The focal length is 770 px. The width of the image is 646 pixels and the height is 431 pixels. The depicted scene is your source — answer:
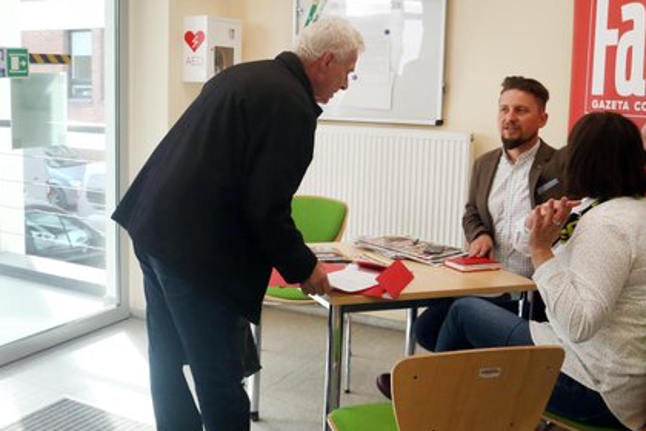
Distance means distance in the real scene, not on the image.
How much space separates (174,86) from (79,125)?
24.5 inches

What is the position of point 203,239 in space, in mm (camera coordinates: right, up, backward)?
(-360, -71, -2285)

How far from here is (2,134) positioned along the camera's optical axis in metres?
3.66

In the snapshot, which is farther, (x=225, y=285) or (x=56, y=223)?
(x=56, y=223)

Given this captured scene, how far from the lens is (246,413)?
249cm

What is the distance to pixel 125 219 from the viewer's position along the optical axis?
99.0 inches

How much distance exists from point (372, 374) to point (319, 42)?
6.79 feet

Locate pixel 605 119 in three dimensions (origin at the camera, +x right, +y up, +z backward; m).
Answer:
(0.84, 0.29, -2.43)

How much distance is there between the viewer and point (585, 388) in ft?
7.87

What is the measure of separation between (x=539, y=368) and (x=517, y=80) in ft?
5.42

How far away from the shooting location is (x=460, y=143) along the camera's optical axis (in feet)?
14.3

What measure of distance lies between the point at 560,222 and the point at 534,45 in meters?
2.06

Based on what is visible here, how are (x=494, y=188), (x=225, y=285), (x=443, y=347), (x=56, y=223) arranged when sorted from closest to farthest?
(x=225, y=285), (x=443, y=347), (x=494, y=188), (x=56, y=223)

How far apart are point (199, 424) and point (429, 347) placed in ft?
3.38

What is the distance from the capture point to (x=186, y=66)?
451 centimetres

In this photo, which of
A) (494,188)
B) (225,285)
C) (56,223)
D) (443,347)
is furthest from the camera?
(56,223)

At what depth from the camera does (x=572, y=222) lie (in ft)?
9.20

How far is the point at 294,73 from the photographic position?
241 centimetres

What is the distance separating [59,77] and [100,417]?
71.5 inches

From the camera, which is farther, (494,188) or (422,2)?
(422,2)

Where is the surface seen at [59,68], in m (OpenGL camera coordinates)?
(-1.42, 0.79, -3.96)

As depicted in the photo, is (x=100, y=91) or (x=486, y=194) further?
(x=100, y=91)

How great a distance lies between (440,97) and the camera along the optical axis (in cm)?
447
